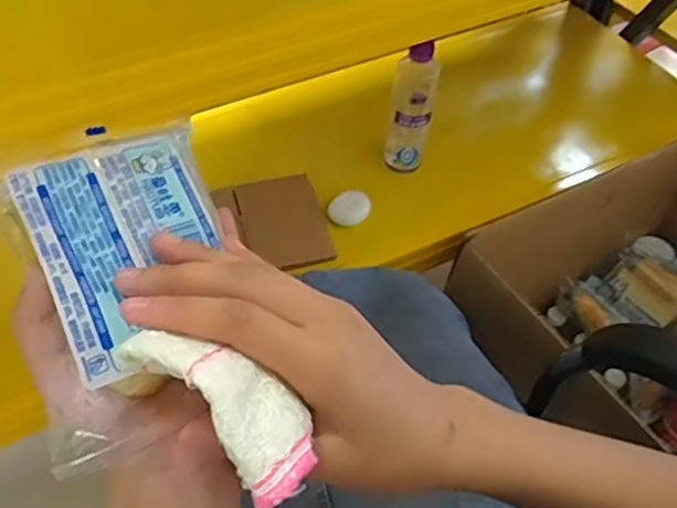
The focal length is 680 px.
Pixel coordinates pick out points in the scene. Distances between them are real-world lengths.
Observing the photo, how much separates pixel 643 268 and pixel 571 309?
0.402 ft

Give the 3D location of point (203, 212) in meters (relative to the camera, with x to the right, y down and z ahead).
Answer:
(-0.063, -0.019, 0.318)

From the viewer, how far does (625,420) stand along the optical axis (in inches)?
27.31

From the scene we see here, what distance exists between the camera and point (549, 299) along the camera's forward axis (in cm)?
110.3

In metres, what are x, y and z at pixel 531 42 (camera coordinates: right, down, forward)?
(0.353, -0.387, 1.269)

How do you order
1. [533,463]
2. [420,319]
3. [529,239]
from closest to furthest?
[533,463]
[420,319]
[529,239]

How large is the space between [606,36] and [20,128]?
96.5cm

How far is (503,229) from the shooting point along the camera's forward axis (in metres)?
1.065

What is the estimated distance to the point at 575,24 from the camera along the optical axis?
4.074ft

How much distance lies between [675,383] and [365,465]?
1.166 ft

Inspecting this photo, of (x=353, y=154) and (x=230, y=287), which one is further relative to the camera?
(x=353, y=154)

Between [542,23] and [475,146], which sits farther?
[542,23]

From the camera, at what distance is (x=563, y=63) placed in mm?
1189

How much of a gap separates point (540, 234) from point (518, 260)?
5.6 centimetres

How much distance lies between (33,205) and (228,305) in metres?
0.104

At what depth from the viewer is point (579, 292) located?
3.383 feet

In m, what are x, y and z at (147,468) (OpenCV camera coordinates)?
(-0.078, 0.088, 0.278)

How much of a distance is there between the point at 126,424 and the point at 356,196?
0.666 m

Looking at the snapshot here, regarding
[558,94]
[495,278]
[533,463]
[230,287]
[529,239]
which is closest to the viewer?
[230,287]

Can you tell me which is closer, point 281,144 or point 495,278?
point 495,278

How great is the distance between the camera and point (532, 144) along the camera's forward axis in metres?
1.142

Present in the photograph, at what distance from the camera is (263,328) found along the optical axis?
25.9 centimetres

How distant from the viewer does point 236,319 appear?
10.09 inches
